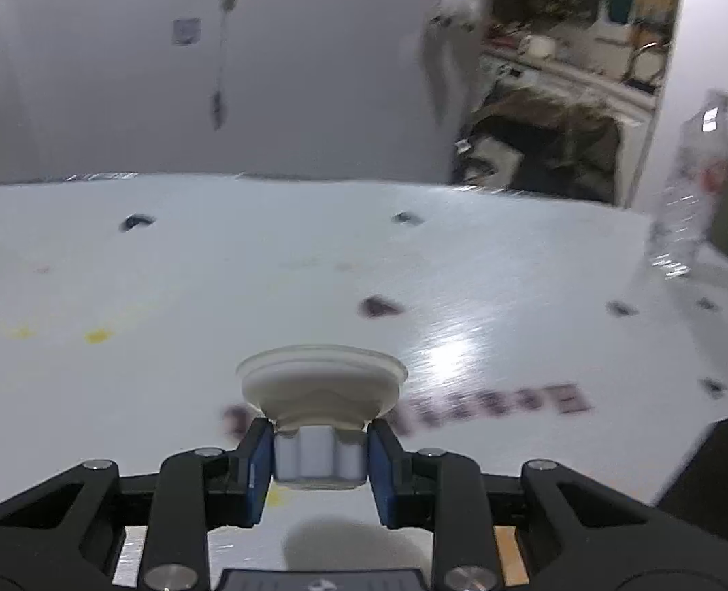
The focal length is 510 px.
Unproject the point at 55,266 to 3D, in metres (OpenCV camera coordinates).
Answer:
(-0.227, -0.024, 0.327)

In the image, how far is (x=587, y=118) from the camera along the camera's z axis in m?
1.138

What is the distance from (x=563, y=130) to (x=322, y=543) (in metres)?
1.194

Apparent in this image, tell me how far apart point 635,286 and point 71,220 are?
54.5 centimetres

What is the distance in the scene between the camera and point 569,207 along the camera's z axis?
2.084 ft

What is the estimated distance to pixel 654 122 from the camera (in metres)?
1.725

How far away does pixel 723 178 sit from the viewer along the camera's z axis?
46.4cm

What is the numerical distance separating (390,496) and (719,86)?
1.976 meters

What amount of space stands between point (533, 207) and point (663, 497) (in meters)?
0.448

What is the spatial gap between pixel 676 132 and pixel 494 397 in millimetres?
1881

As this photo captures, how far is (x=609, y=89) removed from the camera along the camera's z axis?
1.960 metres

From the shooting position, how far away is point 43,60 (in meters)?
0.829

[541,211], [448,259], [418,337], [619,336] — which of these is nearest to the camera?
[418,337]

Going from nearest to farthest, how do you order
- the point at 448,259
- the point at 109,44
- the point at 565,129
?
the point at 448,259 → the point at 109,44 → the point at 565,129

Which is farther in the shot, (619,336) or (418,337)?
(619,336)

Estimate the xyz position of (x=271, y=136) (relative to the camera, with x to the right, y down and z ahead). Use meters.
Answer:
(-0.198, -0.351, 1.069)

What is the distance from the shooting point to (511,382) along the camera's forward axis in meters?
0.306

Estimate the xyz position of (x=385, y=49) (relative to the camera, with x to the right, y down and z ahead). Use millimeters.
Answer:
(56, -542, 1032)

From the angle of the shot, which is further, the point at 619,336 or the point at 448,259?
the point at 448,259

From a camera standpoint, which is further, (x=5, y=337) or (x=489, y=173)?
(x=489, y=173)

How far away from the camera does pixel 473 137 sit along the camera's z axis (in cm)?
118.0

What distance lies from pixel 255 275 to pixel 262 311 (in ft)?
0.152

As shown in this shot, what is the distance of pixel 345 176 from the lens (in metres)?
1.165
